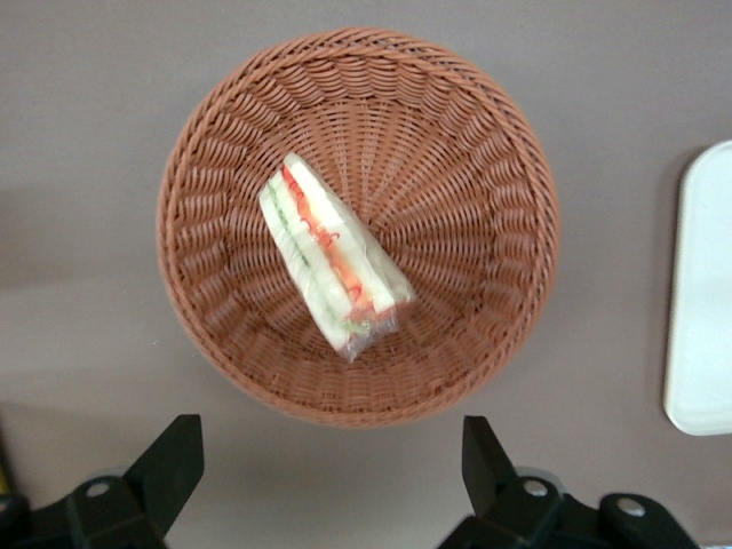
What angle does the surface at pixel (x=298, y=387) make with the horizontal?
58°.
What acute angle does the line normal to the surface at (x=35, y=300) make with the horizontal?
90°.
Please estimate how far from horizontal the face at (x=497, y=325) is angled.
61°.
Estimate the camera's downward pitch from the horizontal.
75°.
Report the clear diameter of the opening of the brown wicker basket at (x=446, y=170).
11in.
